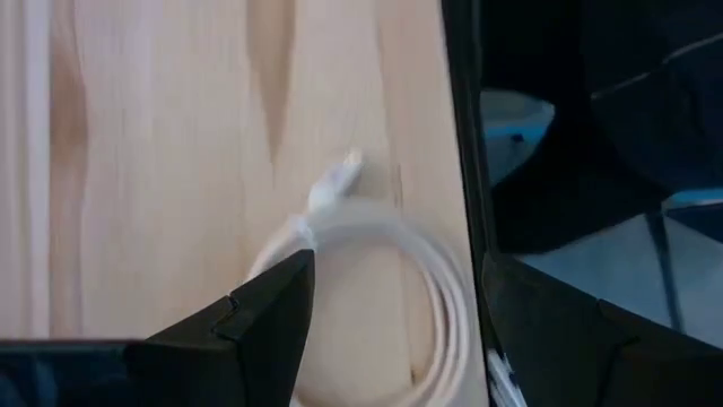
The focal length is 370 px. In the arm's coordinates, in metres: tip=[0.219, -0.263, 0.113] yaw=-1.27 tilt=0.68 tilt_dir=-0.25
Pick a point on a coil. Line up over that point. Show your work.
Coil: at (379, 287)
Where the gripper would land: (306, 279)
Offset right in the image ≈ 0.046 m
Offset up in the image ≈ -0.005 m
Image right, in the arm's axes = (cos(yaw), sin(yaw)) = (cos(-1.27), sin(-1.27)) = (0.296, -0.955)
Image up, in the arm's axes = (-sin(yaw), cos(yaw)) = (0.955, 0.296)
Move = offset right · image right + offset up · image up = 0.046 · (0.296, -0.955) + (-0.005) · (0.955, 0.296) = (0.009, -0.045) m
Target = tip + move = (0.219, -0.263) + (0.009, -0.045) = (0.228, -0.308) m
Length of the move = √(0.009² + (-0.045)²) = 0.046 m
Lined up before moving (within 0.02 m)? 0.046 ≥ 0.02, so no
